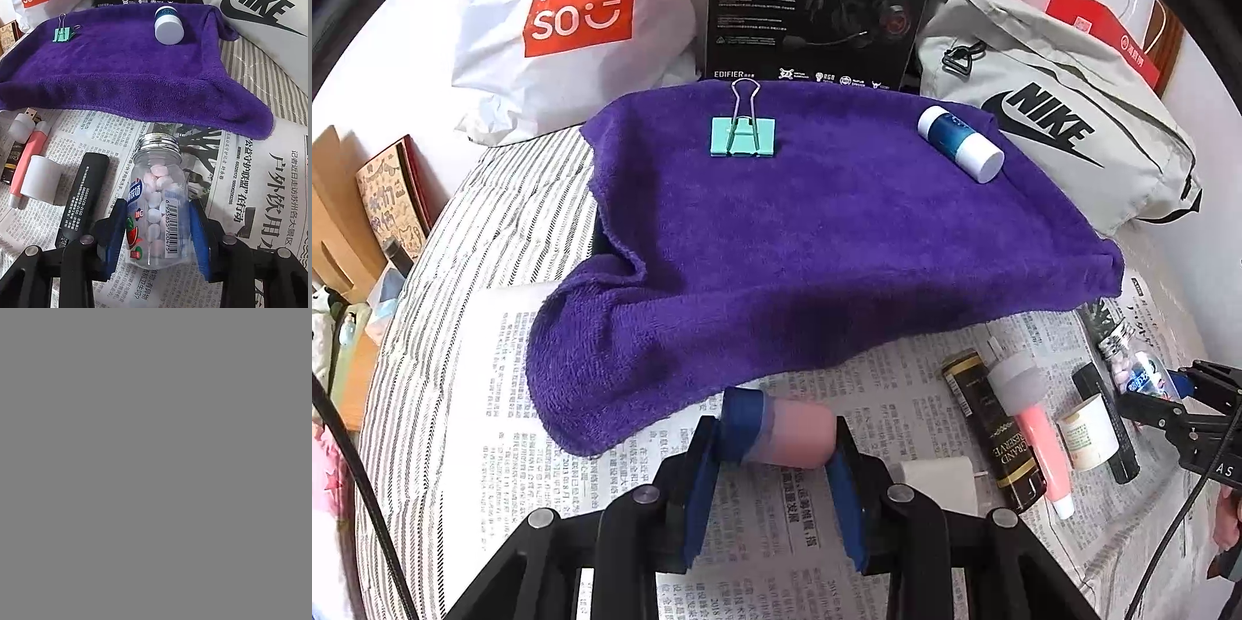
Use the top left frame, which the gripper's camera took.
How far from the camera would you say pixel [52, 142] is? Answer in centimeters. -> Roughly 16 centimeters.
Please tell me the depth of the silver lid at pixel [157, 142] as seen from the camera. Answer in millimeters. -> Roughly 115 millimeters.
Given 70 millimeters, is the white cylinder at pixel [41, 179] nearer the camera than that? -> No.
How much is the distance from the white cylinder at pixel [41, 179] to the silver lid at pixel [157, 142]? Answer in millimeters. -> Roughly 88 millimeters.
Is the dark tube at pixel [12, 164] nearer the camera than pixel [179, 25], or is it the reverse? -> The dark tube at pixel [12, 164].
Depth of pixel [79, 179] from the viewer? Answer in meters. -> Roughly 0.13 meters.
